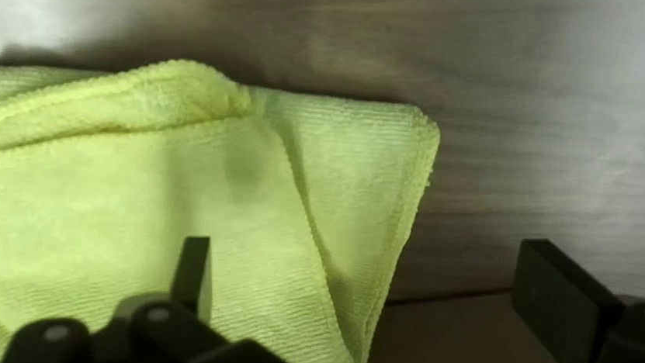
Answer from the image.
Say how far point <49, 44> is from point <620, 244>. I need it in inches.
Looks like 10 inches.
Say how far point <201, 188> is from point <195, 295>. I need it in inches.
Looks like 3 inches.
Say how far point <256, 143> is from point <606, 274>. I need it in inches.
Looks like 8 inches.
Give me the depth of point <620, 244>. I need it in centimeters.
Roughly 28 centimeters.
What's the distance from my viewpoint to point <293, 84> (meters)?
About 0.21 meters from the camera.
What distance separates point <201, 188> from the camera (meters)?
Its depth is about 0.19 meters.
